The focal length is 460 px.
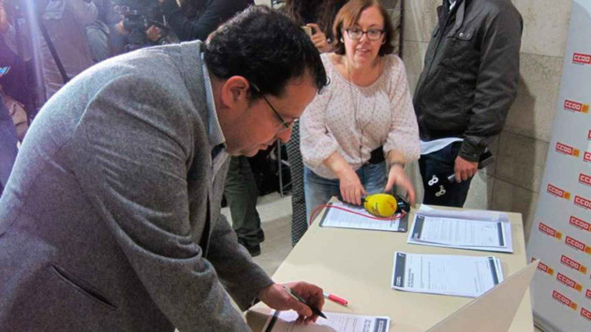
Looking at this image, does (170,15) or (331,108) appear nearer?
(331,108)

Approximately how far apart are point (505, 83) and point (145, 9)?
2.06 metres

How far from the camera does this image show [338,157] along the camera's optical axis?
5.43 ft

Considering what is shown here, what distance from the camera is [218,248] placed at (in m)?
1.08

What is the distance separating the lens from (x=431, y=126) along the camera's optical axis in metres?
2.14

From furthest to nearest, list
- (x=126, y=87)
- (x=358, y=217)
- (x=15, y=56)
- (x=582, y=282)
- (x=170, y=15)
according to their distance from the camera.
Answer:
1. (x=170, y=15)
2. (x=15, y=56)
3. (x=582, y=282)
4. (x=358, y=217)
5. (x=126, y=87)

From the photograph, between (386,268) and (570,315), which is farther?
(570,315)

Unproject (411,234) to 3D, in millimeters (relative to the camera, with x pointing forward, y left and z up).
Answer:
(1416, -358, -211)

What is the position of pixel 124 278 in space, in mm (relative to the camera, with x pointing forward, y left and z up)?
(753, 281, -185)

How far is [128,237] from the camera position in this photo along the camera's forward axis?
25.2 inches

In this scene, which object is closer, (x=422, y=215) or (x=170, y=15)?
(x=422, y=215)

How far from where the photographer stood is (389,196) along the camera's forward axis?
152 cm

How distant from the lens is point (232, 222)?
9.19 feet

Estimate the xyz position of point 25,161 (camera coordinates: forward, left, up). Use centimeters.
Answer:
(72, 42, 1)

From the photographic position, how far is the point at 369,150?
69.6 inches

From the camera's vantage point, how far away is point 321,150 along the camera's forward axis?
1.66 meters

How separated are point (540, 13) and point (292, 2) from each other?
112cm

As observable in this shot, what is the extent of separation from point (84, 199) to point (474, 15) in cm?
173

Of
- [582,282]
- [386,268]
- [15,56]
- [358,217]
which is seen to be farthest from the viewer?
[15,56]

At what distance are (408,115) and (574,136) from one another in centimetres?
70

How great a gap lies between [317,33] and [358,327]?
58.4 inches

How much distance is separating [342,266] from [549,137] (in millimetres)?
1341

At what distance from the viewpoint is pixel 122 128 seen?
627 mm
